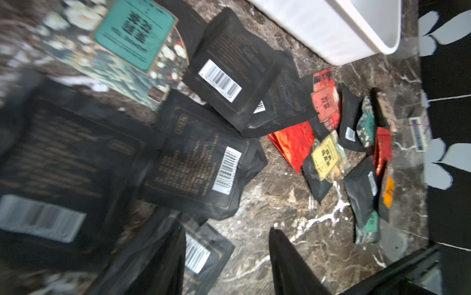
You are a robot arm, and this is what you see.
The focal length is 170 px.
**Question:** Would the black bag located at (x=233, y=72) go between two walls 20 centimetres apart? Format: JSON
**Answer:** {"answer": true}

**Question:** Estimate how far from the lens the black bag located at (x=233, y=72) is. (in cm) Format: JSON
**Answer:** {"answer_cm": 14.4}

